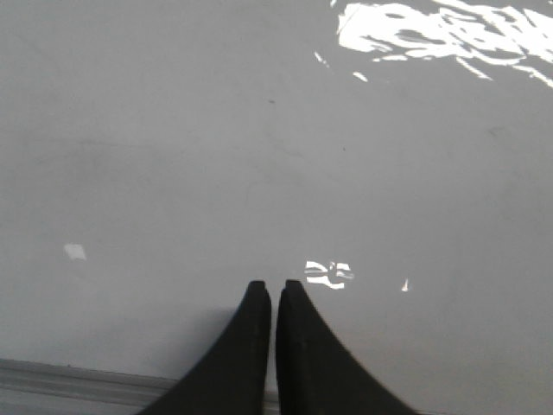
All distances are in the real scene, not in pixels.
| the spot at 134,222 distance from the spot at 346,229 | 7.9 centimetres |
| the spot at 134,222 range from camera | 16.0 centimetres |
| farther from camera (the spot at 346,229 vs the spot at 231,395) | the spot at 346,229 |
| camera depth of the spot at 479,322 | 15.4 centimetres |
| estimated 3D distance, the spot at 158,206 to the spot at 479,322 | 12.4 centimetres |
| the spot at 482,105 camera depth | 16.1 centimetres |
